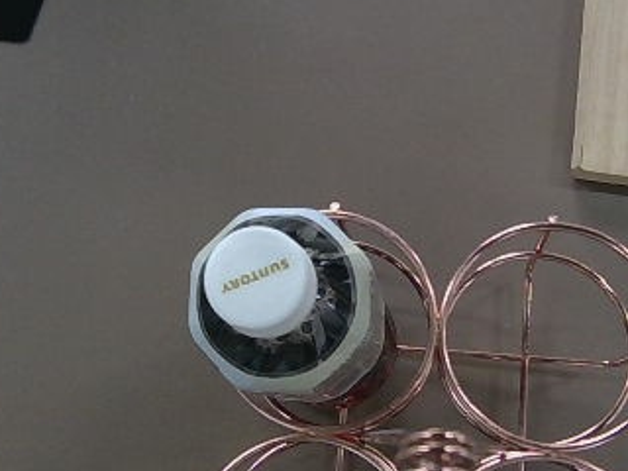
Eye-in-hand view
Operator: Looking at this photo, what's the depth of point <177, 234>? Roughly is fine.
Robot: It's roughly 482 mm from the lens.
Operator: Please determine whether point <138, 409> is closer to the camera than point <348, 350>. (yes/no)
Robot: no
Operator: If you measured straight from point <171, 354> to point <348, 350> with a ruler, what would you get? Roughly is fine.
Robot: Somewhere around 183 mm.
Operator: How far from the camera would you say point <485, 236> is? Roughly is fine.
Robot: Approximately 480 mm.
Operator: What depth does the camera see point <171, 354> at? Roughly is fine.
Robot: I'd say 469 mm.
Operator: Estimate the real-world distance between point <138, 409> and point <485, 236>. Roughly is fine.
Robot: Just about 200 mm.
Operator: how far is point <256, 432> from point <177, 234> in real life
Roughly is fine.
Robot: I get 111 mm.
